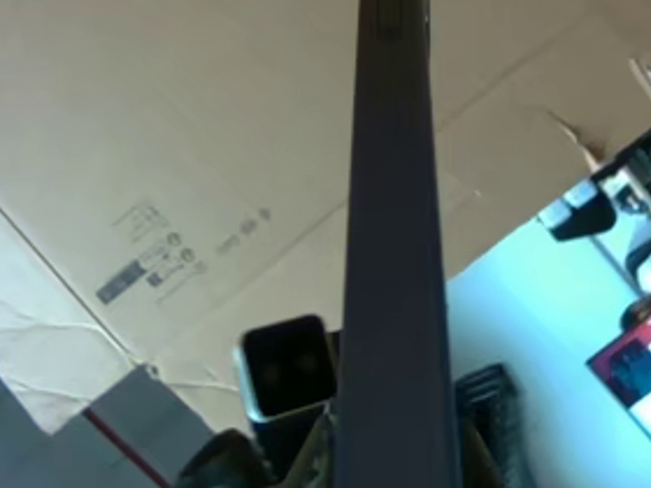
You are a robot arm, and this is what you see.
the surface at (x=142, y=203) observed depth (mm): 862
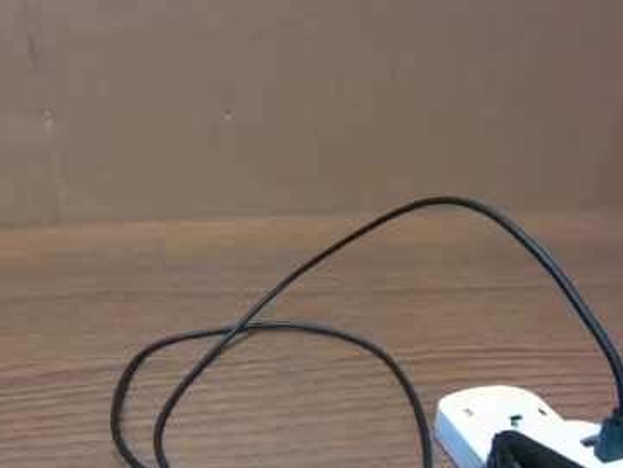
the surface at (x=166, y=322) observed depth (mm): 442
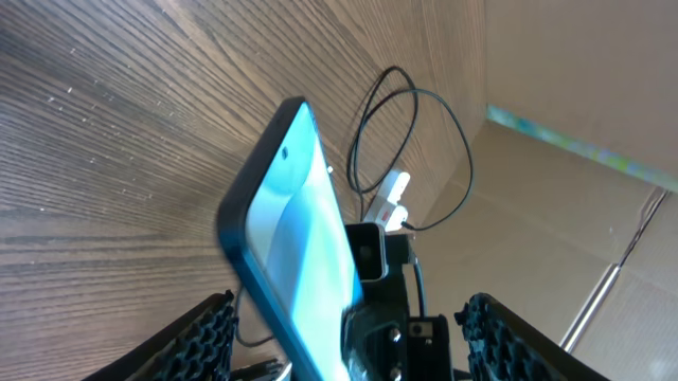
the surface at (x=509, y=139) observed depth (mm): 975
